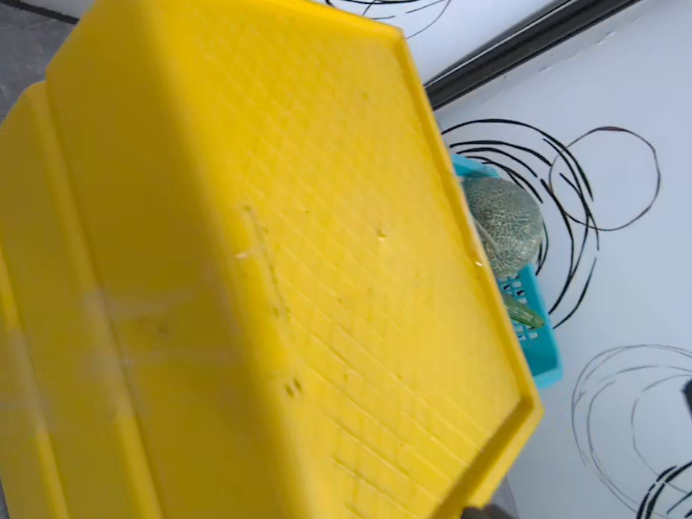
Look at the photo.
Of the point at (x=491, y=422) and the point at (x=540, y=16), which has the smaller depth?
1: the point at (x=540, y=16)
2: the point at (x=491, y=422)
2
Of the point at (x=146, y=271) and the point at (x=74, y=484), which has the smaller depth?
1: the point at (x=74, y=484)
2: the point at (x=146, y=271)
2
Depth to the point at (x=372, y=443), please.
1: 9.9cm
2: 31.5cm
3: 5.5cm
4: 17.6cm
4
What depth would a depth sensor at the camera report for the point at (x=356, y=310)?
1: 13.3cm
2: 19.0cm
3: 27.2cm
2
What's the range from the camera to the point at (x=314, y=325)?
1: 31.1cm
2: 9.0cm
3: 16.8cm
4: 4.9cm
3
Measure the straight-line distance from the point at (x=74, y=484) to the point at (x=146, y=271).
1: 11.3cm
2: 5.4cm
3: 7.9cm
4: 16.3cm
1
